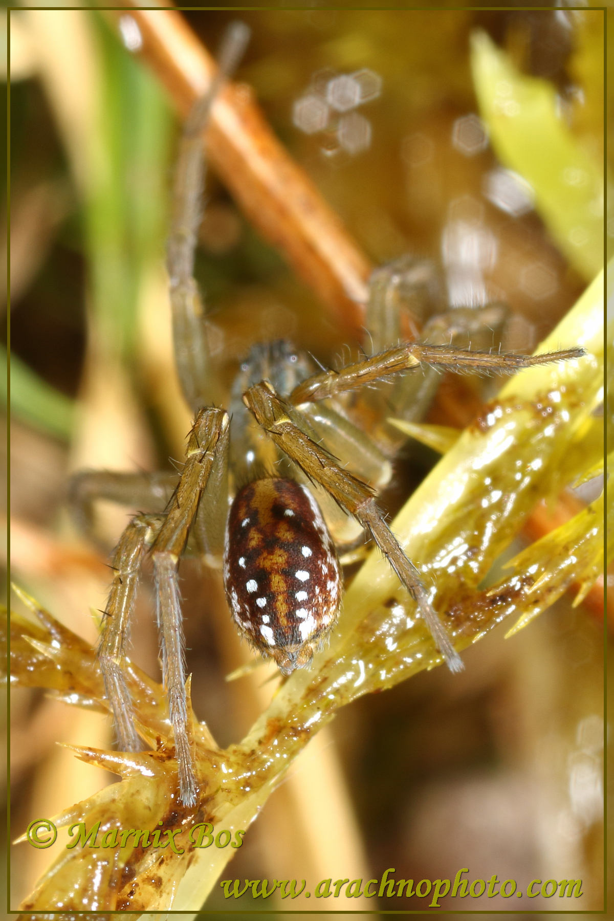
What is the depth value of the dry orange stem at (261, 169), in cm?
2.4 centimetres
